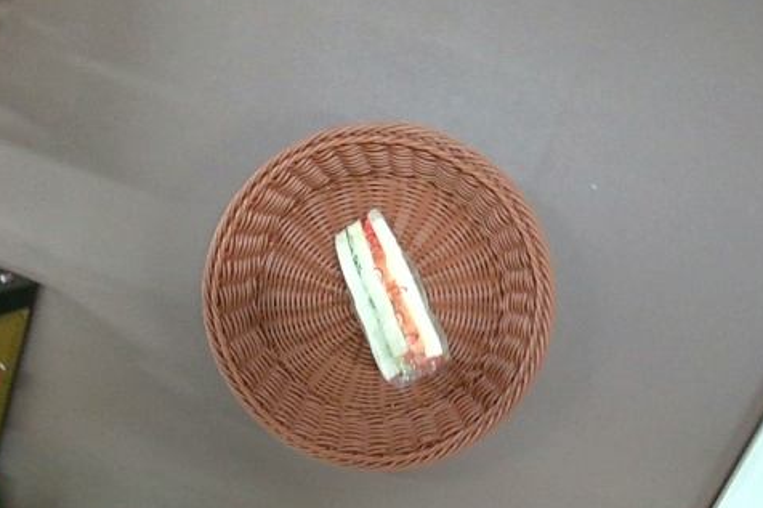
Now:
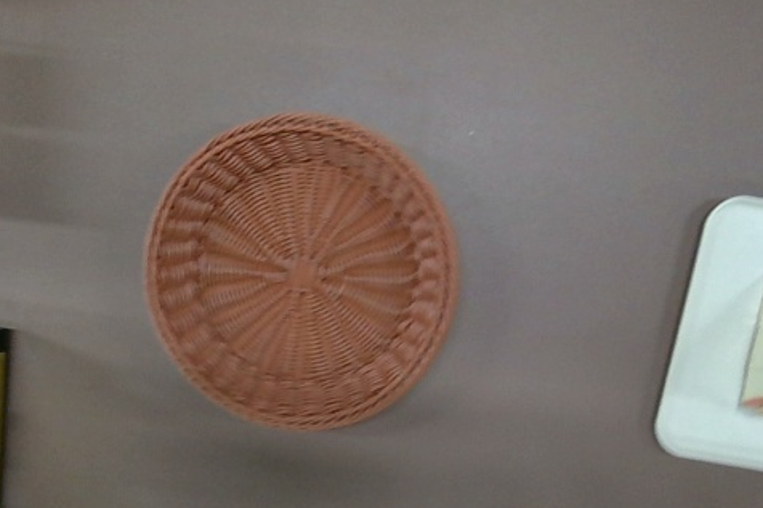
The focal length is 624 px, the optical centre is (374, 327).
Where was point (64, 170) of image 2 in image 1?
[135, 122]
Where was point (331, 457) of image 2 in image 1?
[358, 490]
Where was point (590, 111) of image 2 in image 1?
[727, 192]
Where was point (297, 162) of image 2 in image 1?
[399, 176]
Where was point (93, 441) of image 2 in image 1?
[107, 420]
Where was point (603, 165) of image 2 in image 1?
[724, 253]
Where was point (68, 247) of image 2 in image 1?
[121, 208]
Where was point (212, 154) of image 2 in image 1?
[313, 151]
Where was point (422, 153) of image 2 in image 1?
[535, 195]
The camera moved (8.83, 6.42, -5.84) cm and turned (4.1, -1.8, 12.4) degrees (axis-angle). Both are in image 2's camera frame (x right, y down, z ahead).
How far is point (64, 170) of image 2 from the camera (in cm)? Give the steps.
Same point in image 1: (135, 122)
Lens distortion: small
Without the rotation = (135, 122) rotated by (-4.1, 1.8, -12.4) degrees = (129, 224)
Parallax in x = 129 - 64 = 65 px
Pixels from centre = 129 - 374 = -245 px
Depth = (focal length · move right - pixels from centre · move ahead) / parallax = (624 · 8.83 - (-245) · (-5.84)) / 65 = (5509.92 - 1430.8) / 65 = 4079.12 / 65 = 62.8 cm
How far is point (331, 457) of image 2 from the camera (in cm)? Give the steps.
Same point in image 1: (358, 490)
Lens distortion: small
Without the rotation = (358, 490) rotated by (-4.1, 1.8, -12.4) degrees = (418, 536)
Parallax in x = 418 - 331 = 87 px
Pixels from centre = 418 - 374 = 44 px
Depth = (focal length · move right - pixels from centre · move ahead) / parallax = (624 · 8.83 - 44 · (-5.84)) / 87 = (5509.92 - (-256.96)) / 87 = 5766.88 / 87 = 66.3 cm
